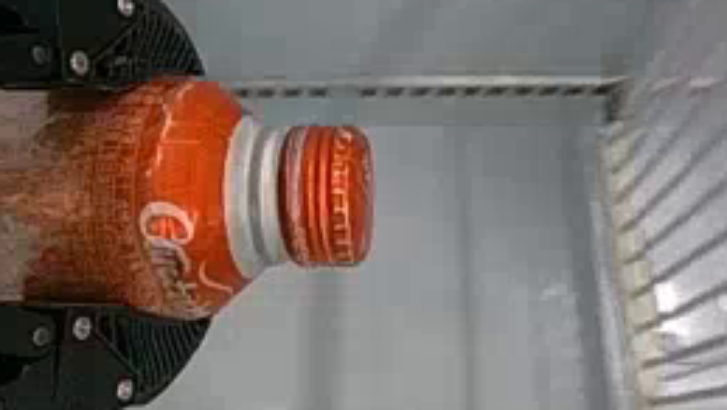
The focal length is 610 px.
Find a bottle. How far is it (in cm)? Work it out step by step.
Pixel: (94, 189)
Opposite edges: (131, 88), (131, 307)
Apparent span = 307 - 88 = 219 px
Physical span ≈ 5.3 cm
Distance = focal length * physical span / apparent span = 610 * 5.3 / 219 = 14.8 cm
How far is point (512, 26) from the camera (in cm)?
28.9
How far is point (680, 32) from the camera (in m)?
0.25
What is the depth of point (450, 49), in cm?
30.5
